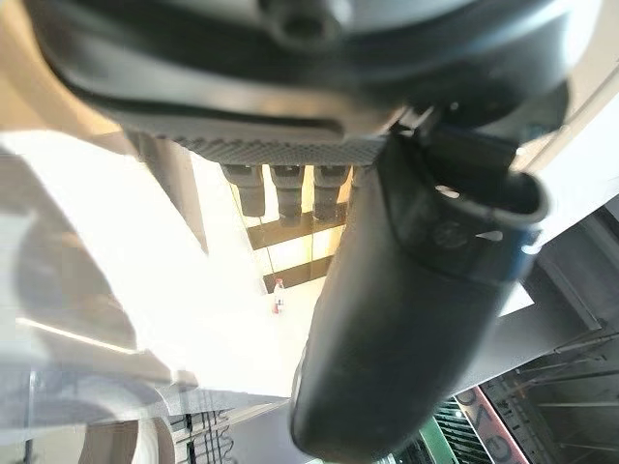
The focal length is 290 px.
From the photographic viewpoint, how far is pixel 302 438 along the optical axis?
0.324 feet

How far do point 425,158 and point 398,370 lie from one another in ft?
0.160

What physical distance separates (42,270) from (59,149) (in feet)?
0.138

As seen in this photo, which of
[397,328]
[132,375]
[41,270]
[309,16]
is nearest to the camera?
[309,16]

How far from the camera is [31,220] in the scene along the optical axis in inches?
3.38

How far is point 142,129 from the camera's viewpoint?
0.193 ft

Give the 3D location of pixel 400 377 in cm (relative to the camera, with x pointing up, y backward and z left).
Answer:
(-3.2, -7.2, -1.9)

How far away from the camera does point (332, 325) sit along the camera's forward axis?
0.075 m

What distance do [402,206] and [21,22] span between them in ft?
0.395

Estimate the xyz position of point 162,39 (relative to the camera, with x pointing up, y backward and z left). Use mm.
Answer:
(30, -43, 23)

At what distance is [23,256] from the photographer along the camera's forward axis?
8.3cm

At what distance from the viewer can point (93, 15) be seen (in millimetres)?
43

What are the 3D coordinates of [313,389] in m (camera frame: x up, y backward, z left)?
(-0.042, -0.086, 0.002)

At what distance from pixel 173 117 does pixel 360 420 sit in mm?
89

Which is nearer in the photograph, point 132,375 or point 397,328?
point 397,328

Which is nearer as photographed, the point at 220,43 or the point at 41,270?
the point at 220,43

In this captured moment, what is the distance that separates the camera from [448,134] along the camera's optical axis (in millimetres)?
56

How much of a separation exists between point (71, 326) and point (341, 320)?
90mm

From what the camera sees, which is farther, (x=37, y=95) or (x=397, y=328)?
(x=37, y=95)

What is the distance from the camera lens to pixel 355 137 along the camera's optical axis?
62 millimetres

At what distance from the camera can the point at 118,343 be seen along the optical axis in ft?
0.355

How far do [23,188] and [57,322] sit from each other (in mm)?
41

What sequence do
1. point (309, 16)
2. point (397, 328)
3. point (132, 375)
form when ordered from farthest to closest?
point (132, 375)
point (397, 328)
point (309, 16)
